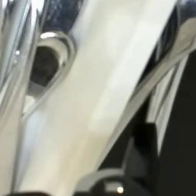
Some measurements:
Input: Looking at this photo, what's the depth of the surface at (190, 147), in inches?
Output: 8.5 in
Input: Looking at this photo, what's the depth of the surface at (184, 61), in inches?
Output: 7.9 in
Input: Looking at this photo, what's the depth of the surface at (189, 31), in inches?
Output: 7.4 in
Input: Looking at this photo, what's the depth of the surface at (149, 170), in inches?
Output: 5.2 in
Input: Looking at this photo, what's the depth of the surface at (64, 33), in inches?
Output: 7.1 in
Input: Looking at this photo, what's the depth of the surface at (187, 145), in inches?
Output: 8.5 in
